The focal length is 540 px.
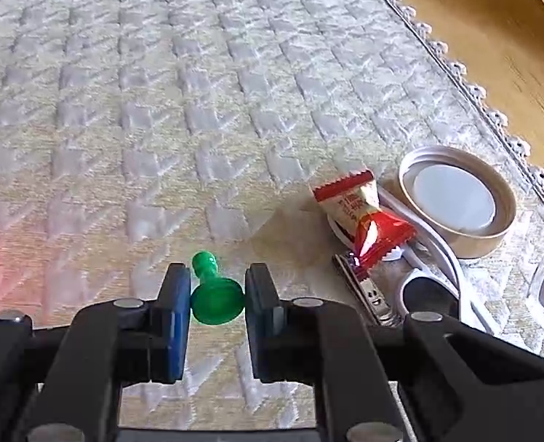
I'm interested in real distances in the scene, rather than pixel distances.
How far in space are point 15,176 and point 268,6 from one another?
290mm

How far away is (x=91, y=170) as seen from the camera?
305 mm

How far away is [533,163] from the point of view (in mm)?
372

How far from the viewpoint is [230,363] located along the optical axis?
240mm

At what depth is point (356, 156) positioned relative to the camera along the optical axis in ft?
1.14

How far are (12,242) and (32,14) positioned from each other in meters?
0.25

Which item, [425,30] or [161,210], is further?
[425,30]

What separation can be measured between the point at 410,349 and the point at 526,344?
21.0 centimetres

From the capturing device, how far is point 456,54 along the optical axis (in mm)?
466

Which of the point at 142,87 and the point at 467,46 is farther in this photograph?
the point at 467,46

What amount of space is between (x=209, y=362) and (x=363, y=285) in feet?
0.28

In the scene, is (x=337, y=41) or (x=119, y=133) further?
(x=337, y=41)

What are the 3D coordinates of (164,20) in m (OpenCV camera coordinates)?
(-0.090, -0.168, 0.433)

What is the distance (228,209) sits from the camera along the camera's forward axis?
0.993 ft

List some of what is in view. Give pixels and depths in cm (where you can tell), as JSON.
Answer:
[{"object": "red snack packet", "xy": [359, 218], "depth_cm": 26.9}, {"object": "quilted tabletop", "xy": [148, 68], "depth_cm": 38.1}, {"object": "metal nail clipper", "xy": [359, 289], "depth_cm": 27.4}, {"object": "small green peg", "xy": [212, 297], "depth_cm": 14.2}, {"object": "white cable", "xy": [432, 244]}, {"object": "round gold-rimmed lid", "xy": [456, 200], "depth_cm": 30.4}]

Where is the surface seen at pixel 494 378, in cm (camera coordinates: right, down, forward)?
(3.6, 2.6, 8.0)

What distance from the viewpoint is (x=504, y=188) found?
1.025 ft

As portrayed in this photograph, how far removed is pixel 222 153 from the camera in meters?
0.33
